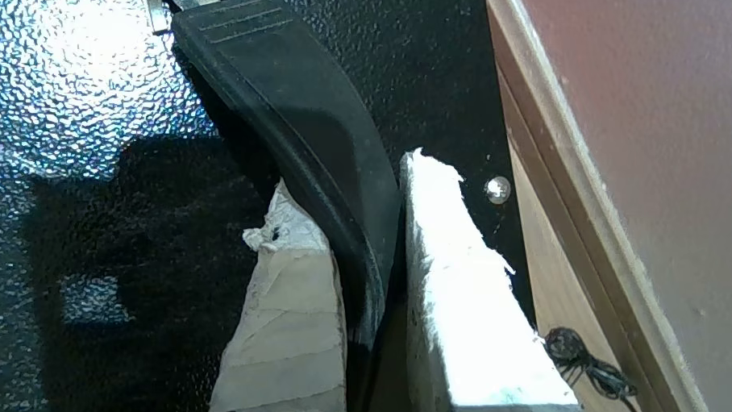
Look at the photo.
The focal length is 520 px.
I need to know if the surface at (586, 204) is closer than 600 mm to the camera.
Yes

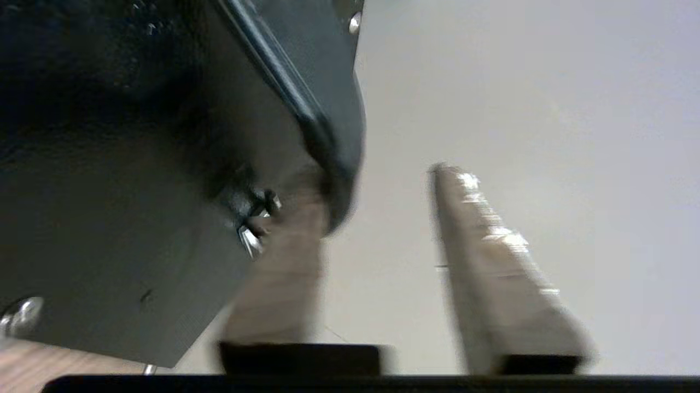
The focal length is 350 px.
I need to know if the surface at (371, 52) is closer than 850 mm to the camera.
Yes

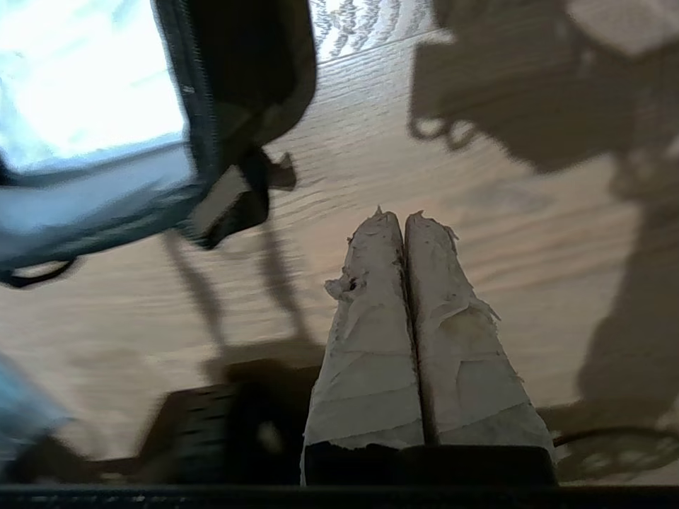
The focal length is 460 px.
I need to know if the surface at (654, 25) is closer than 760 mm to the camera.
Yes

